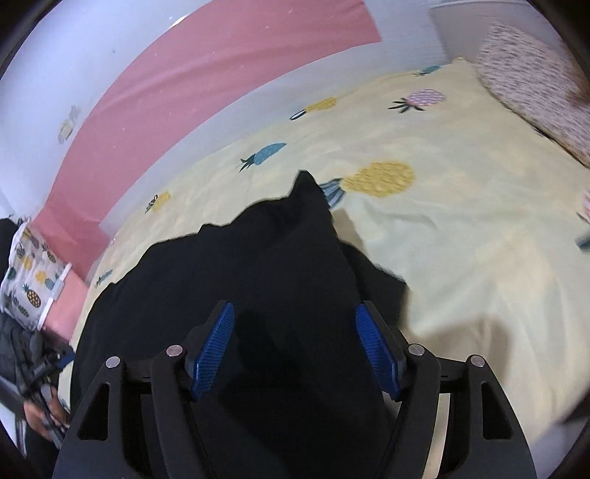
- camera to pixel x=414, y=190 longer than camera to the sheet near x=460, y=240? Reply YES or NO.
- YES
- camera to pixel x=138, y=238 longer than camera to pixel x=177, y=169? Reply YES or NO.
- NO
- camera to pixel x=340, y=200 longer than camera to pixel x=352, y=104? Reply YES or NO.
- NO
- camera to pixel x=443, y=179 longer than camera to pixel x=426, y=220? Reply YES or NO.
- YES
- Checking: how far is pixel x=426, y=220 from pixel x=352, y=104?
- ~57.0 cm
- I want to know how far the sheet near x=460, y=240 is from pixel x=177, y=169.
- Straight line: 101.6 cm.
